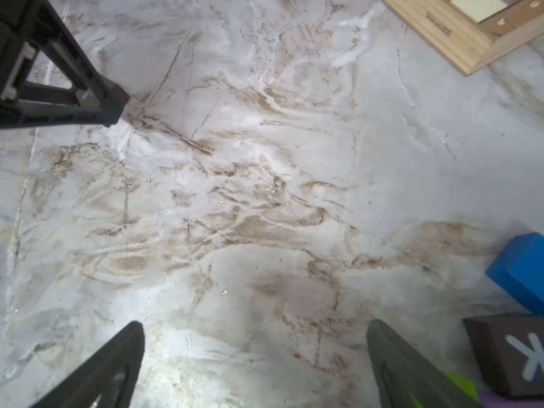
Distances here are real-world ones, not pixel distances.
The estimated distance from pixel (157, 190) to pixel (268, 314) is 12.1 cm.
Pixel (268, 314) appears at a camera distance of 14.6 cm.
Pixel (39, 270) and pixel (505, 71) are 38.5 cm apart.
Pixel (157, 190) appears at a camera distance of 17.8 cm.
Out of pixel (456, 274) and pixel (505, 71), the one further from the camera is pixel (505, 71).
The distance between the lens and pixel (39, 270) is 16.3 cm.
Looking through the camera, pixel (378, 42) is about 20.8 cm away.
